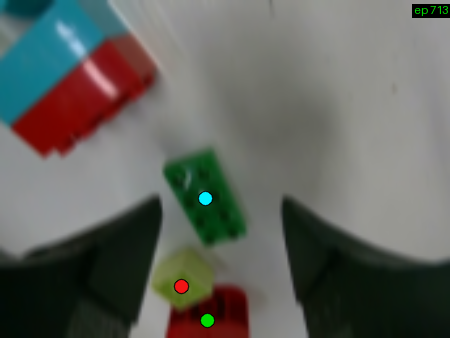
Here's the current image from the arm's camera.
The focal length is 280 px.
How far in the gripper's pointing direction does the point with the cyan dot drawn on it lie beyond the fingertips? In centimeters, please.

1.2

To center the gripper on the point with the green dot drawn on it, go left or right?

left

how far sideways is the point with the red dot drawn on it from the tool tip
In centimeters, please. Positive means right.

-2.9

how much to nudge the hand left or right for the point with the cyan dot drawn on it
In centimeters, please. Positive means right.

-1.0

